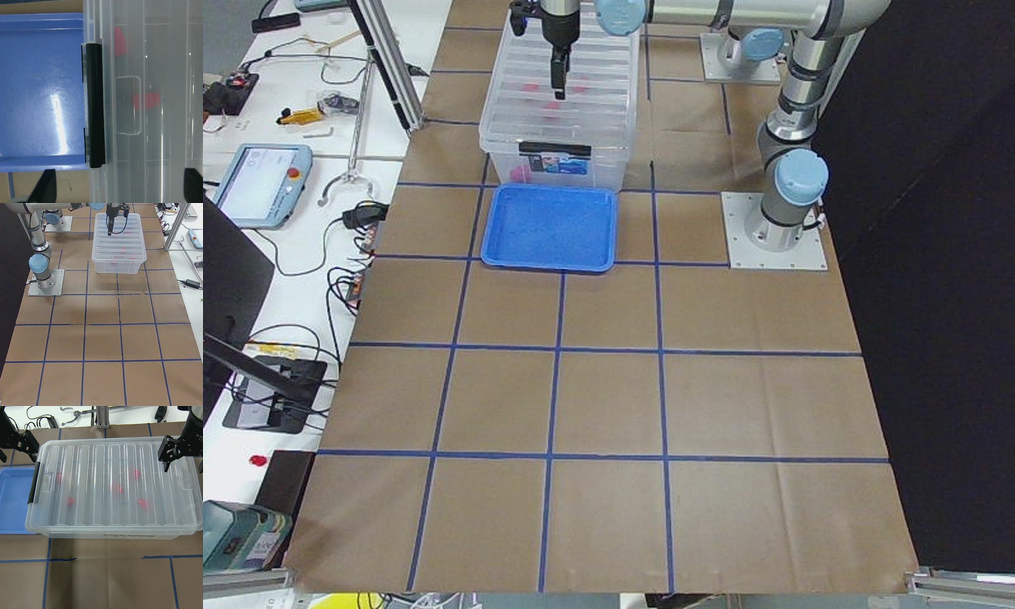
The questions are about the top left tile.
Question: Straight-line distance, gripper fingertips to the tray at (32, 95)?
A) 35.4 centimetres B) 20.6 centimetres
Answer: A

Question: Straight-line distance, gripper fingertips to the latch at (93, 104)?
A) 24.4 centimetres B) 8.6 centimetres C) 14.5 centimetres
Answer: C

